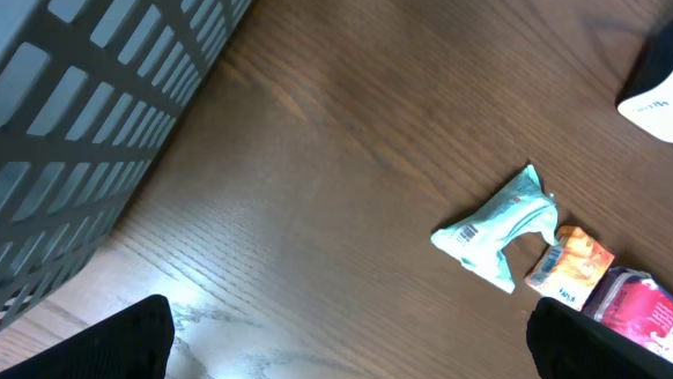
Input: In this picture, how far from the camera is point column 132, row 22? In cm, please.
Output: 14.7 cm
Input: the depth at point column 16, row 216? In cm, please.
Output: 15.5 cm
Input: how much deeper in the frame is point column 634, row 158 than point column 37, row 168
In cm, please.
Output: 25.3 cm
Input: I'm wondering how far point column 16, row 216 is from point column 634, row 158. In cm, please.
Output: 52.1 cm
